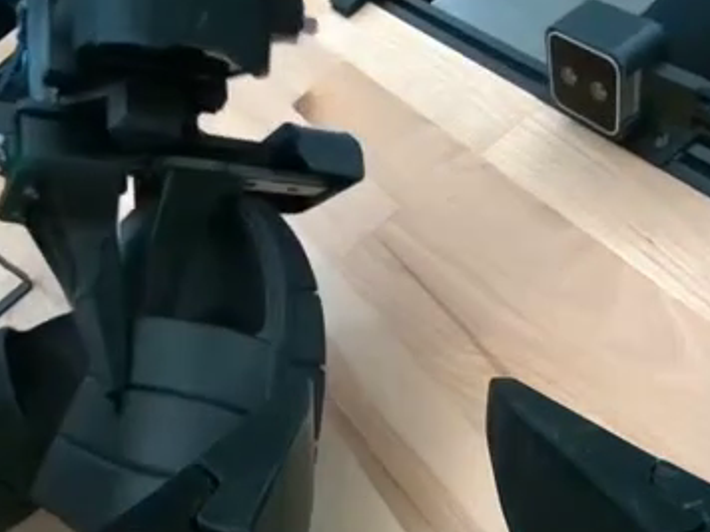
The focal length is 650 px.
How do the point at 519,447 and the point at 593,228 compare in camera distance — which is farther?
the point at 593,228

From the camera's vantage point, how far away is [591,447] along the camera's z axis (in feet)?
0.255

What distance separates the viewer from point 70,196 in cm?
20.7

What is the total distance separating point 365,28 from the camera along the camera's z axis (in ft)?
1.413

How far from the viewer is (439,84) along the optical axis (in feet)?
1.224

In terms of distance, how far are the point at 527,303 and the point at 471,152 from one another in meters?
0.096

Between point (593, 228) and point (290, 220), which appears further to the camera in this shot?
point (290, 220)

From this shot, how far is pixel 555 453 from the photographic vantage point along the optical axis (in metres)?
0.078

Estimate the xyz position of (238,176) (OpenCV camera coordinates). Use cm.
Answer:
(-4.4, -3.4, 24.3)

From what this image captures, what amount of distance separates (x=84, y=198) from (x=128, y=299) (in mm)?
37

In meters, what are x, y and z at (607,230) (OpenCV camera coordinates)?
(0.109, -0.015, 0.281)

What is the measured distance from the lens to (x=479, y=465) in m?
0.247

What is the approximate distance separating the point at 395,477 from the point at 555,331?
88mm

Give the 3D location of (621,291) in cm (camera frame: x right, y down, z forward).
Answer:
(10.8, 1.1, 26.4)

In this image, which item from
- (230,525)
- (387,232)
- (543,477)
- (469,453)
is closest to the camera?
(230,525)

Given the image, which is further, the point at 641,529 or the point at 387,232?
the point at 387,232

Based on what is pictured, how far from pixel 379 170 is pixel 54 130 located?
0.184 metres

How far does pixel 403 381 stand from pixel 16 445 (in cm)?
18.6

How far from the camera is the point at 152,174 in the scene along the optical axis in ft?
0.751

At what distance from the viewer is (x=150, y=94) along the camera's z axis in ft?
0.700

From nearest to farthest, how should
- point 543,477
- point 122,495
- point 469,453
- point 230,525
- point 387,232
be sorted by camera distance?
point 230,525
point 543,477
point 122,495
point 469,453
point 387,232

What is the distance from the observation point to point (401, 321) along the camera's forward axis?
297 mm

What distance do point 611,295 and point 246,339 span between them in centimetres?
14.9
